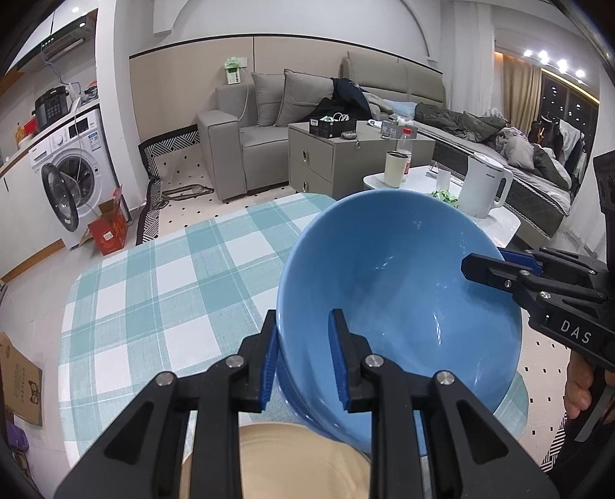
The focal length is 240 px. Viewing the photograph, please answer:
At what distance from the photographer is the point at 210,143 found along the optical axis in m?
1.125

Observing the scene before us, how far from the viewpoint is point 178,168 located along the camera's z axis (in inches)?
68.88

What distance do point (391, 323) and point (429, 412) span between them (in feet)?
0.406

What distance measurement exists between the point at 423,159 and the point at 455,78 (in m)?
2.645

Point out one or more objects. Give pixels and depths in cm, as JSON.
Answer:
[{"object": "beige plate", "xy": [291, 456], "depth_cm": 17.7}, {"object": "checked table", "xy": [161, 291], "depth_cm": 35.2}, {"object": "blue bowl", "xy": [399, 291], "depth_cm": 18.2}, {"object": "sofa", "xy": [246, 134], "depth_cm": 142.8}]

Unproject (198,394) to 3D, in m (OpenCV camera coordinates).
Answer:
(-0.035, 0.046, 0.062)

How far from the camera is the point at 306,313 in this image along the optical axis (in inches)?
5.57

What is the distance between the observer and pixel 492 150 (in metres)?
1.411

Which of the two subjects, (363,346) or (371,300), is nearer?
(363,346)

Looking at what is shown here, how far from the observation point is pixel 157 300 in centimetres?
33.8

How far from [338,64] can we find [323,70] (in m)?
0.190

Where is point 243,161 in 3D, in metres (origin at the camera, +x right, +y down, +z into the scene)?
(-0.374, -0.561, 1.297)

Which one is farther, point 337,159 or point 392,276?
point 337,159

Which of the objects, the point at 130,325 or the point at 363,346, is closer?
the point at 363,346

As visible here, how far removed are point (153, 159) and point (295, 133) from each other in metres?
1.347

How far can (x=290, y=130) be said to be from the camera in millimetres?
1090

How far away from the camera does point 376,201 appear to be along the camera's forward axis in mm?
158

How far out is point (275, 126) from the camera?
5.253 ft
